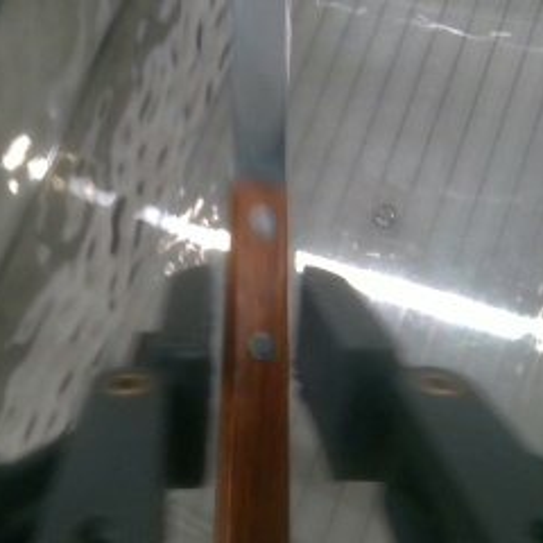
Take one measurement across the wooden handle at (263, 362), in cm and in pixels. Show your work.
Physical size ≈ 1.1 cm
Edge pixels: (225, 362), (286, 362)
Size in the image = 286 − 225 = 61 px
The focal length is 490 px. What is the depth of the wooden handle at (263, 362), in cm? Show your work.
Depth = focal length × physical size / size in the image = 490 × 1.1 / 61 = 8.8 cm
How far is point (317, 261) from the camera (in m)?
0.17
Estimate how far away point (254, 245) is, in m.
0.09
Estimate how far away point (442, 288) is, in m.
0.16
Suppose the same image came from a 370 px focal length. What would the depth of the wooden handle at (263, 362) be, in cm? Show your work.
Depth = focal length × physical size / size in the image = 370 × 1.1 / 61 = 6.7 cm
